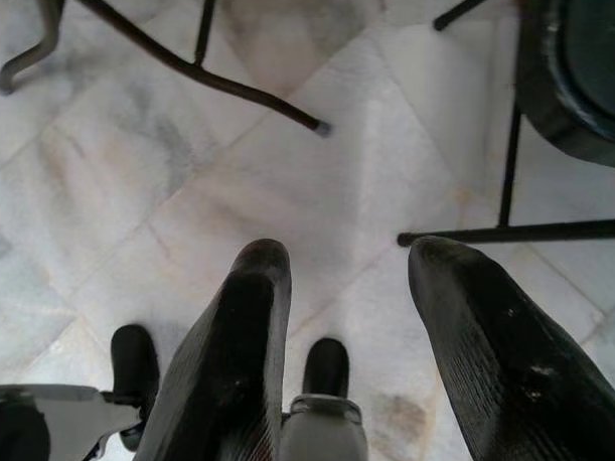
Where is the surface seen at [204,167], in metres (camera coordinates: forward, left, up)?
(0.712, 0.180, 0.110)

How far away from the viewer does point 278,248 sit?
0.097 meters

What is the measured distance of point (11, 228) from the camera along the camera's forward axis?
0.716 metres

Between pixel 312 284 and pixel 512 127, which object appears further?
pixel 312 284

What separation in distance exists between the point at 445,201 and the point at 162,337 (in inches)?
20.55

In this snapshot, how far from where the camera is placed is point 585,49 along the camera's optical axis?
0.272 metres

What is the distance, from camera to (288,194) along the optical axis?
69.8 cm

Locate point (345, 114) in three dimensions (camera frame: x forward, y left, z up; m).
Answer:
(0.717, -0.068, 0.206)

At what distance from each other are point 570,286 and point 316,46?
23.66 inches

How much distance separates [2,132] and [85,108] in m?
0.161

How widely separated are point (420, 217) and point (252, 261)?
632 millimetres

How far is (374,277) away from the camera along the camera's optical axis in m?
0.670

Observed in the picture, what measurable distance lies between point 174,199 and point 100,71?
0.971 feet

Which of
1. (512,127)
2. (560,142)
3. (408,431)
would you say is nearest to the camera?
(560,142)

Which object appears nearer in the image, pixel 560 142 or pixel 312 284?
pixel 560 142

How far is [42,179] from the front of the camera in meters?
0.727

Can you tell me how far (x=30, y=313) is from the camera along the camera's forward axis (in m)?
0.689

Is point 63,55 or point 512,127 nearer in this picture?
point 512,127

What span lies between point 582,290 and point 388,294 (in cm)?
31.7

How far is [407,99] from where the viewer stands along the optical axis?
718mm

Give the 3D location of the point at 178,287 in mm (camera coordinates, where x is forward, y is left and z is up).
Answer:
(681, 215, -95)

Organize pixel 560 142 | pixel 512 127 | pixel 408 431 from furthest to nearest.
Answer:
pixel 408 431
pixel 512 127
pixel 560 142

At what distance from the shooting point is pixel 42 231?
711 millimetres
